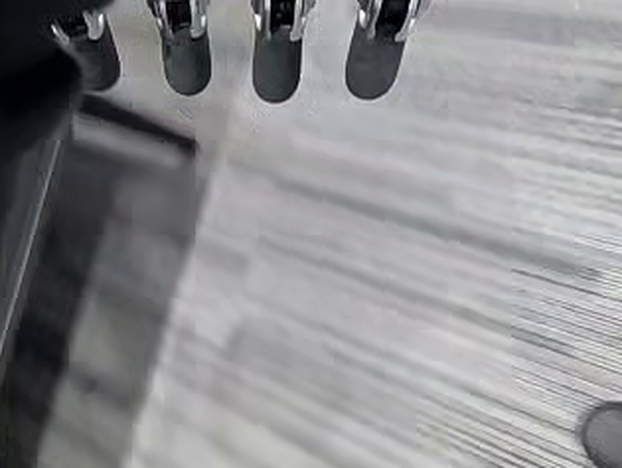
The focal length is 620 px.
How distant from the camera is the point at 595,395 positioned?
57.3 centimetres

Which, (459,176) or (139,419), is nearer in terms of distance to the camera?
(459,176)

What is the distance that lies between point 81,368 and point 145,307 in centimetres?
13.0

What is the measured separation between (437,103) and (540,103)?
9.3 centimetres

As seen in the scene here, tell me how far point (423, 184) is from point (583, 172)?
0.139 metres

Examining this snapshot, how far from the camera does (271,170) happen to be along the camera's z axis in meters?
0.709

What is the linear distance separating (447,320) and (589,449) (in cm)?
15.5

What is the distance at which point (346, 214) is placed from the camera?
669 mm

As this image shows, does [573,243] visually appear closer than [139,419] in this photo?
Yes

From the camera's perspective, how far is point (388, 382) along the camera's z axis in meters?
0.633

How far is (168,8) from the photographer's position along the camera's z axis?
0.519ft

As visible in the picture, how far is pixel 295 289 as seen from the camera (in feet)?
2.236

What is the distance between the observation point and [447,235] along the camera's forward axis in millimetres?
630

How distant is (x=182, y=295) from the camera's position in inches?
28.94

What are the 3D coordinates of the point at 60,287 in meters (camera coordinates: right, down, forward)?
(-0.344, 0.074, 0.815)

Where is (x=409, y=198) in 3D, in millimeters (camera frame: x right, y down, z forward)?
(99, -36, 648)

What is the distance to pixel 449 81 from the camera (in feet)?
2.121

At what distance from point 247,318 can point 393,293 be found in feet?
0.553

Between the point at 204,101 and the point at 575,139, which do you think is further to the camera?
the point at 204,101

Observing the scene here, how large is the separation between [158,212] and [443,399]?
0.395 m

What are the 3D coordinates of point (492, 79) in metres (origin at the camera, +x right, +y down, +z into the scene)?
(0.174, -0.150, 0.632)
